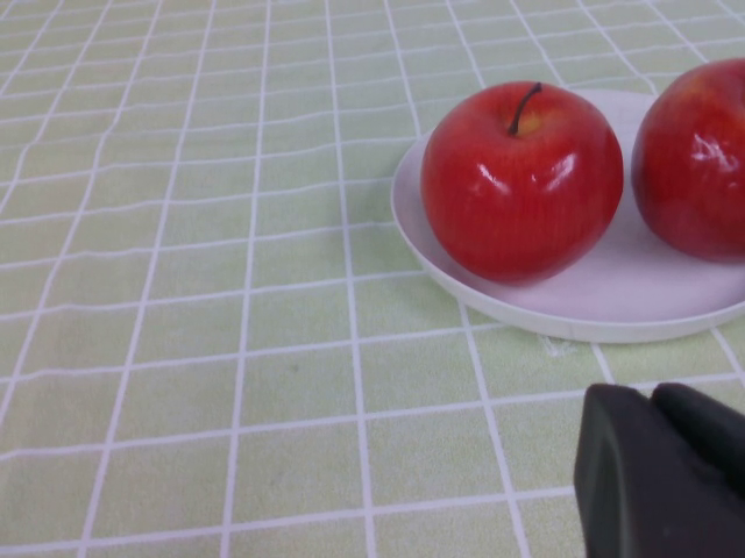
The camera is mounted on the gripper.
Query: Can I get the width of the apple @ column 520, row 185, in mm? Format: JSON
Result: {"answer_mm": 80}
